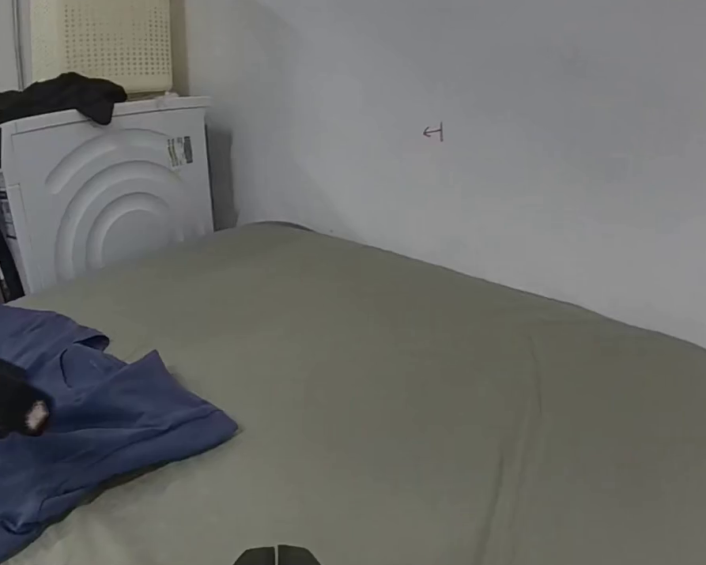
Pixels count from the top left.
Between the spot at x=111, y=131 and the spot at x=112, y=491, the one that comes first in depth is the spot at x=112, y=491.
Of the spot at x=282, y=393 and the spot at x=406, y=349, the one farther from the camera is the spot at x=406, y=349.
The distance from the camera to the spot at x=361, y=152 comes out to 41.2 in.
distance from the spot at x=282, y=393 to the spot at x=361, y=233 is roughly 27.7 in
